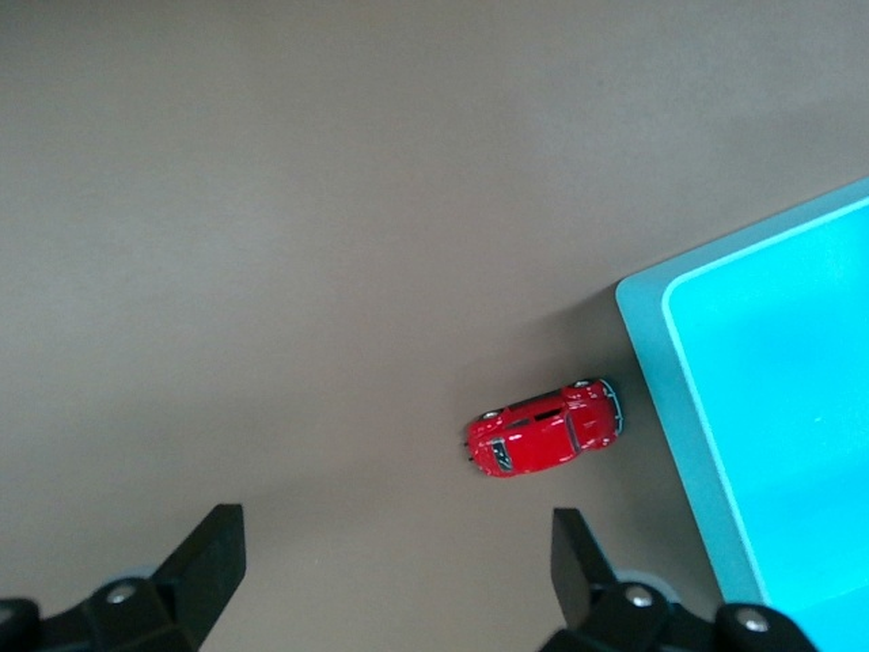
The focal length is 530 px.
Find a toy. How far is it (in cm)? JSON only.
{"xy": [538, 433], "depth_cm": 35.8}
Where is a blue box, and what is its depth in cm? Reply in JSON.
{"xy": [750, 325], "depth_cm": 37.9}
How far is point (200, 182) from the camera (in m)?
0.352
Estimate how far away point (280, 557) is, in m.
0.395
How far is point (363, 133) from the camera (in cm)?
35.1
